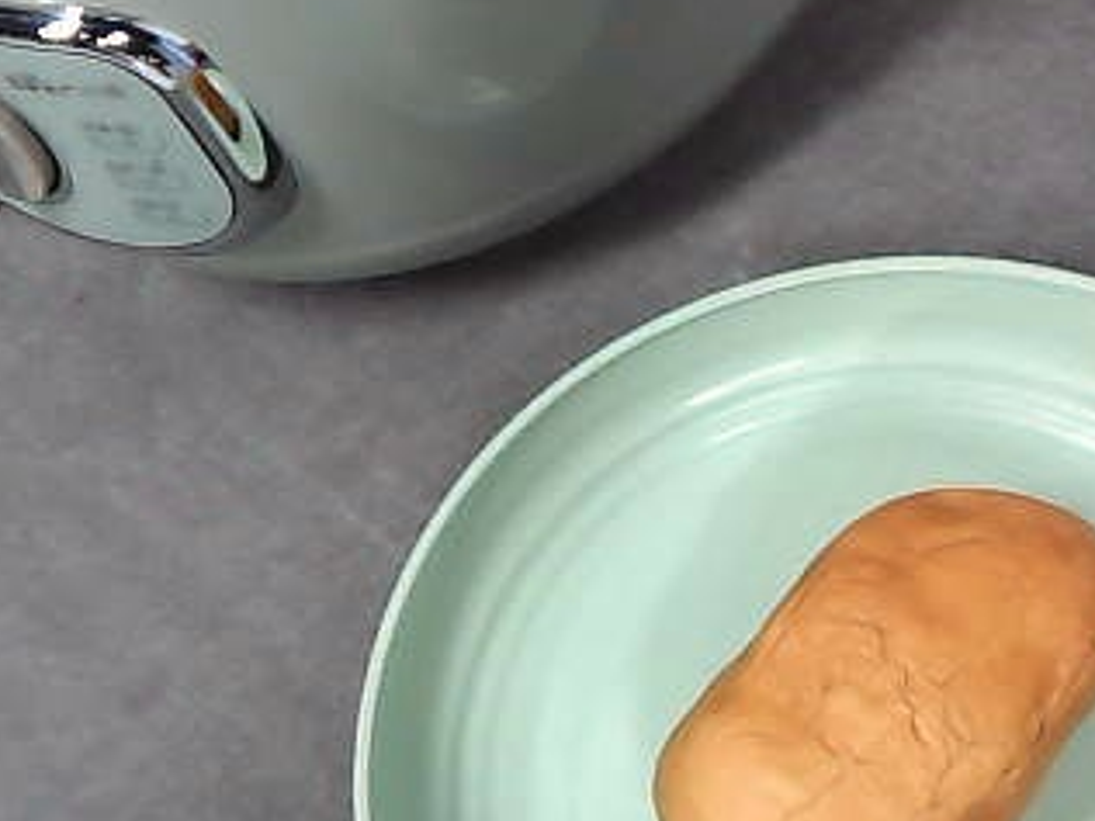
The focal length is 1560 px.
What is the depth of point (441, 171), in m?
0.32
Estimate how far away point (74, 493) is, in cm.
38.9
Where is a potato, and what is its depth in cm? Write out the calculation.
Position in the image: (902, 698)
Endpoints: (776, 611), (1018, 813)
Span in pixels = √((1018 − 776)² + (813 − 611)²) = 315 px
True span ≈ 5.0 cm
Distance from the camera = focal length × true span / span in pixels = 1560 × 5.0 / 315 = 24.8 cm
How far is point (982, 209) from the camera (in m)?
0.34
